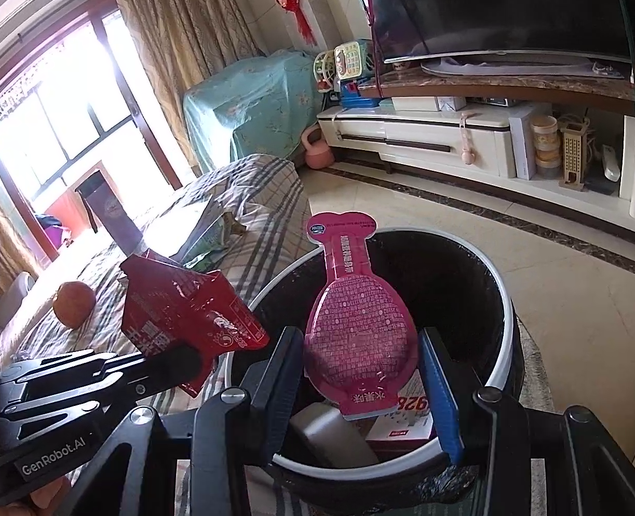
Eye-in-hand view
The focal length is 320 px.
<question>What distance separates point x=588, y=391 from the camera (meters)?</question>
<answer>Roughly 0.429 m.</answer>
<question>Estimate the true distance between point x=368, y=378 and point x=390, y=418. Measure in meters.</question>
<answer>Roughly 0.121 m.</answer>
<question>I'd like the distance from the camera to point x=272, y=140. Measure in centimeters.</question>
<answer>Roughly 169.2 cm.</answer>
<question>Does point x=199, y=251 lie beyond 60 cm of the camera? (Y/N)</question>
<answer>N.</answer>
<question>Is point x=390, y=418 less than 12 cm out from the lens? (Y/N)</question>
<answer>N.</answer>
